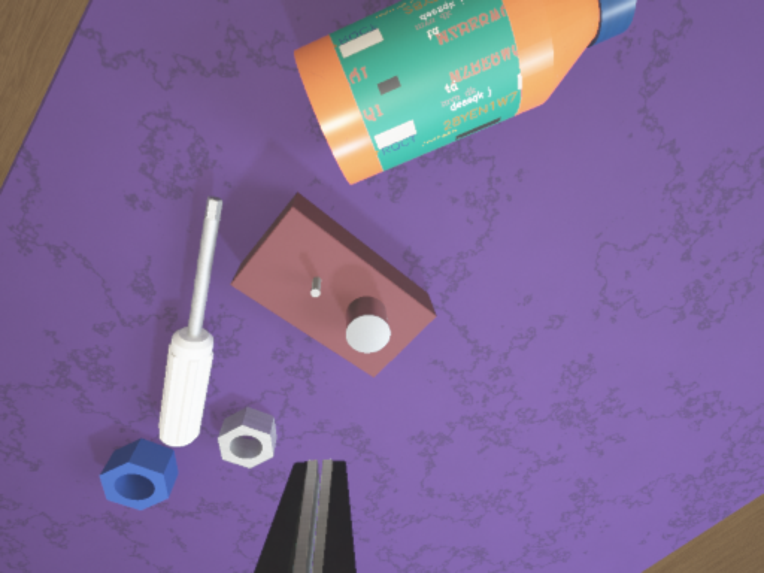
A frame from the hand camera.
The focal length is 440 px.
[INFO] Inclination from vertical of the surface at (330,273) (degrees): 90
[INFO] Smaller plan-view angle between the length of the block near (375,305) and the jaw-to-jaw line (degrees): 41
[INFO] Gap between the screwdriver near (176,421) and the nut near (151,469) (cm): 2.3
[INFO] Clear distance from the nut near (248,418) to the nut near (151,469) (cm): 3.7
